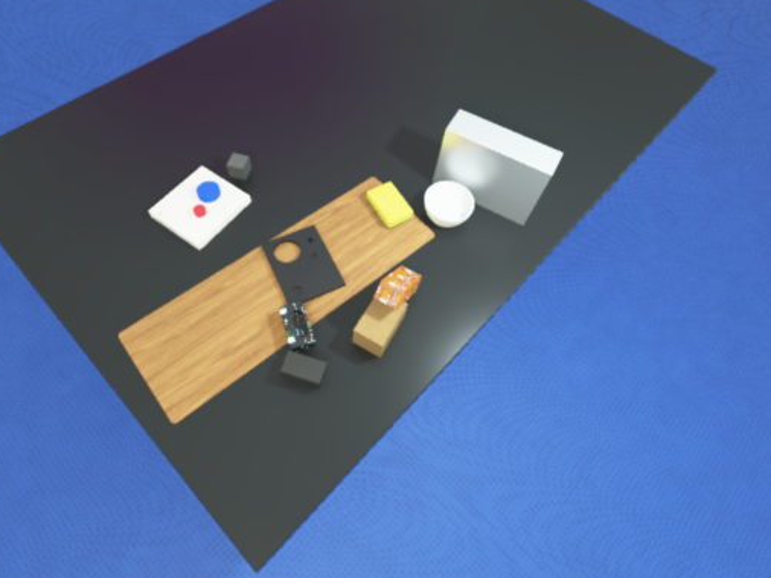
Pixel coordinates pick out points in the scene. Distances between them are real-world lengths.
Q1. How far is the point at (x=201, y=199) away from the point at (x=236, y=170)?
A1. approximately 4.2 inches

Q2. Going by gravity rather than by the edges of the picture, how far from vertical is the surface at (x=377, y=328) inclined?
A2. approximately 90 degrees

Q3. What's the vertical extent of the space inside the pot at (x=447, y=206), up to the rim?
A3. approximately 1.5 inches

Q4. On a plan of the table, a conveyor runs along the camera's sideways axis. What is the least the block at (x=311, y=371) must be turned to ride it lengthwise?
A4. approximately 16 degrees

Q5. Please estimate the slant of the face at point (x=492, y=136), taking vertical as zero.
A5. approximately 90 degrees

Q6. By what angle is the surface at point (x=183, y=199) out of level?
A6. approximately 0 degrees

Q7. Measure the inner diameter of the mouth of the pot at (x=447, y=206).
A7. approximately 4.1 inches

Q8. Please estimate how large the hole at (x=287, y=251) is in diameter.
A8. approximately 2.1 inches

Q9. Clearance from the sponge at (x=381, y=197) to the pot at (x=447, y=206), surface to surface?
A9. approximately 1.2 inches

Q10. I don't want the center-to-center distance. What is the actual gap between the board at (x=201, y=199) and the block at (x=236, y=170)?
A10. approximately 1.0 inches

